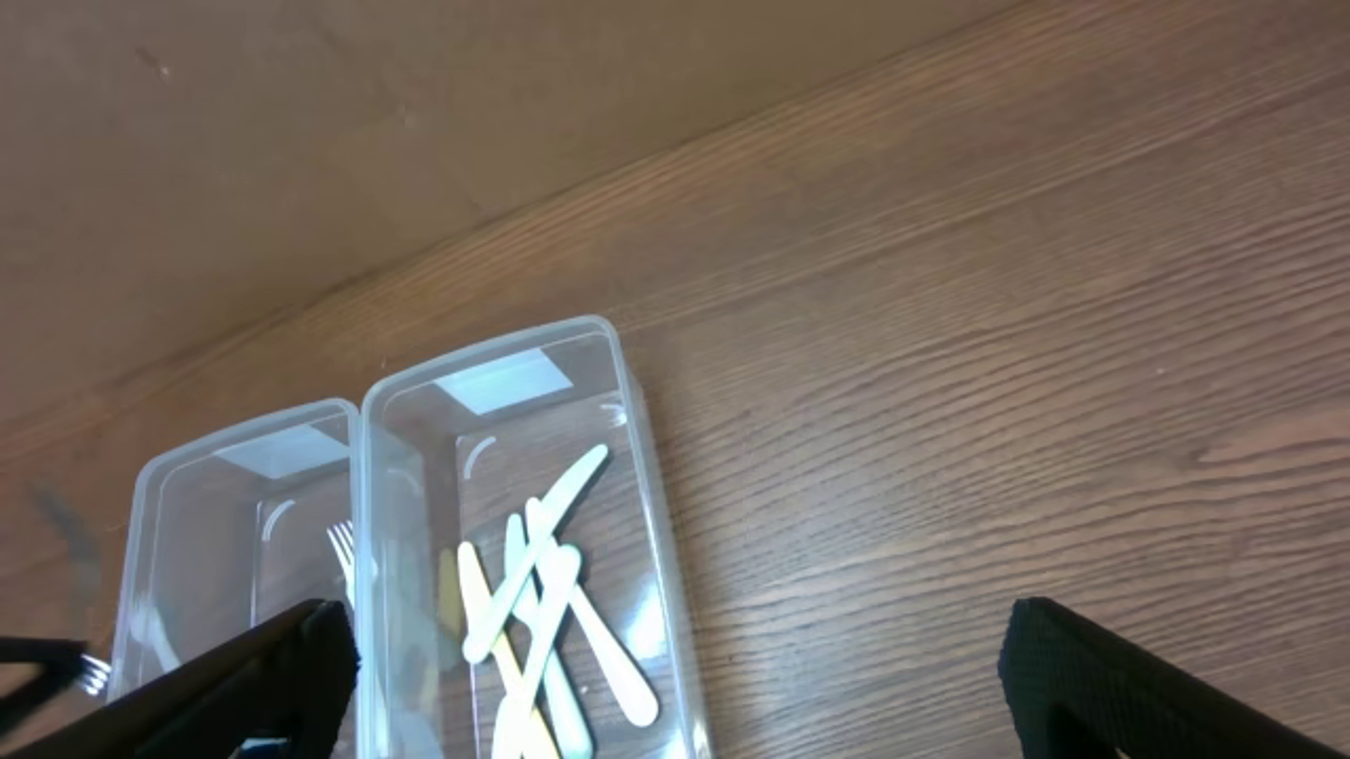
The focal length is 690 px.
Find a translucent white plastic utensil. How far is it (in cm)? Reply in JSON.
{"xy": [635, 696], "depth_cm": 43.5}
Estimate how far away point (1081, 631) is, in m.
0.078
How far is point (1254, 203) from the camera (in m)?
0.448
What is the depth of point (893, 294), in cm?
49.5
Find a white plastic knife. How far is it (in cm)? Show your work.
Position in the image: (574, 481)
Endpoints: (467, 657), (593, 447)
Apparent size = sqrt((593 - 467)^2 + (657 - 447)^2) = 245 px
Actual size: about 16.9 cm
Distance = focal length * actual size / apparent size = 690 * 16.9 / 245 = 47.6 cm
